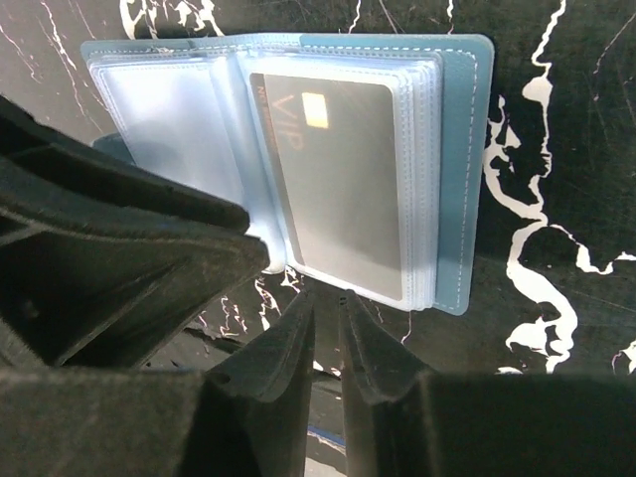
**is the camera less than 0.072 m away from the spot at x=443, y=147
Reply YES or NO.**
NO

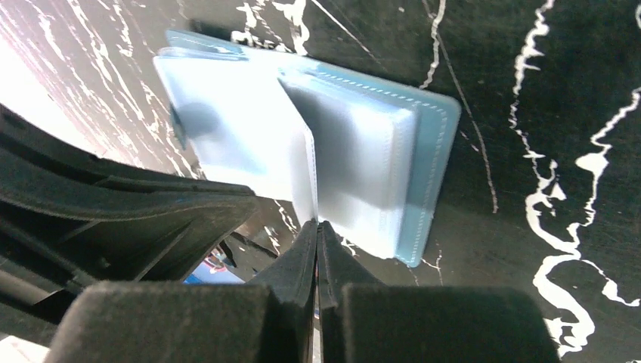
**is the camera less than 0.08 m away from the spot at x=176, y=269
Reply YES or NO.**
NO

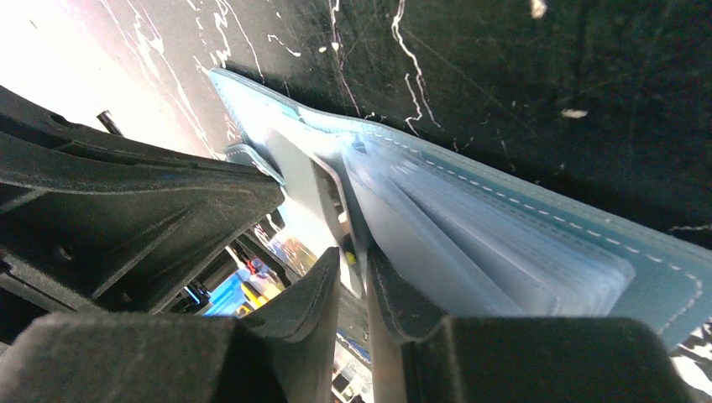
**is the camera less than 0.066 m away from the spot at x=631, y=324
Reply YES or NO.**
YES

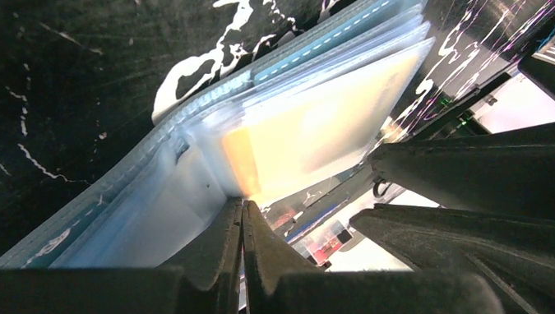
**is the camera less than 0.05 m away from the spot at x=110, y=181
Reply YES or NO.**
NO

